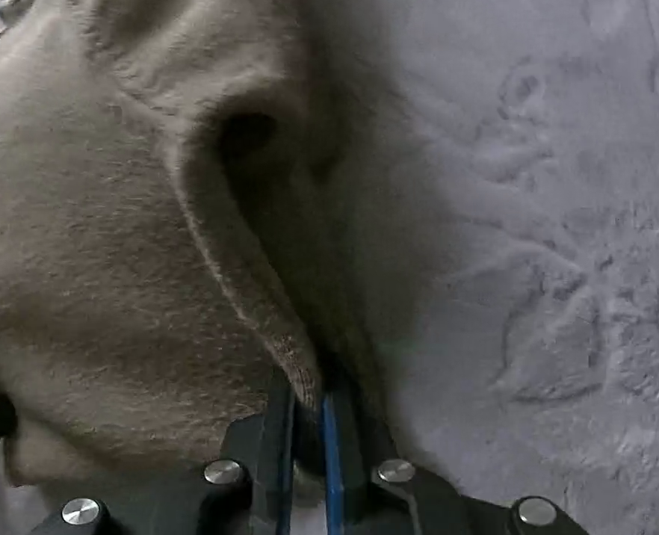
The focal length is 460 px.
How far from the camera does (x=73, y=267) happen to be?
153 millimetres

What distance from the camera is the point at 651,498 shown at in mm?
72

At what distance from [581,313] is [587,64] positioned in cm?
6.0

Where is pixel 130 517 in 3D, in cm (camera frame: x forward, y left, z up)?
(7.0, 3.6, -4.6)

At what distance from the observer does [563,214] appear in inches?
3.69

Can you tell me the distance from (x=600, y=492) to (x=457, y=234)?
0.229 ft

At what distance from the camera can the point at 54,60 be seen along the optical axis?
171 millimetres

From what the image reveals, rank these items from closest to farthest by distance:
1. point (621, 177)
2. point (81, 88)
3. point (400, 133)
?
1. point (621, 177)
2. point (400, 133)
3. point (81, 88)

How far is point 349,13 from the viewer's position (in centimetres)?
13.0

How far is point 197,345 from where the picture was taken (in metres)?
0.136

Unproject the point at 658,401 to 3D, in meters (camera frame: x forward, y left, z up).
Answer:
(0.076, -0.070, -0.028)

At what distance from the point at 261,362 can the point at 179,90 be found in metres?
0.086

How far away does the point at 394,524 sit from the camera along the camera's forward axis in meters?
0.071

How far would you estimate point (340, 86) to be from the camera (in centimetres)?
12.9

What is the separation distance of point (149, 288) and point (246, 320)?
0.148 ft

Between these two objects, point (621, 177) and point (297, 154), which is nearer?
point (621, 177)

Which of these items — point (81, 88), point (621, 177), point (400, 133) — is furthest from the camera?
point (81, 88)

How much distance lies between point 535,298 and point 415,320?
0.030 m

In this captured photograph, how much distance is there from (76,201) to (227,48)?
85mm

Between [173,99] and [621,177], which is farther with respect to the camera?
[173,99]

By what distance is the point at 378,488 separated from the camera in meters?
0.077

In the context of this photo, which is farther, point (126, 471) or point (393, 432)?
point (126, 471)

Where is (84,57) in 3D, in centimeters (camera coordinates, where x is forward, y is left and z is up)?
(15.6, 10.0, 8.6)
